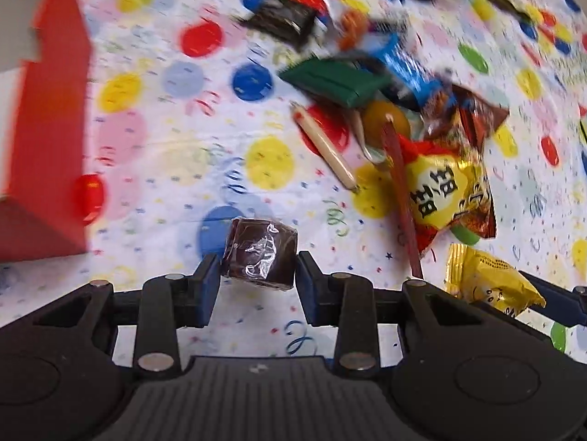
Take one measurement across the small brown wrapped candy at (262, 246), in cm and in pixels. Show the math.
Physical span ≈ 2.9 cm
Opposite edges: (255, 284), (268, 220)
Span in the image = √((268 − 255)² + (284 − 220)²) = 65 px
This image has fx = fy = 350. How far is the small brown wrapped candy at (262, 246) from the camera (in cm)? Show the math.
Distance = focal length × physical span / span in the image = 350 × 2.9 / 65 = 15.6 cm
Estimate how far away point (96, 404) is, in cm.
4.5
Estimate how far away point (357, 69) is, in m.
0.28
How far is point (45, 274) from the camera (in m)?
0.20
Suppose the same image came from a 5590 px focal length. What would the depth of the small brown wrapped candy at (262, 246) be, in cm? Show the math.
Distance = focal length × physical span / span in the image = 5590 × 2.9 / 65 = 249.4 cm
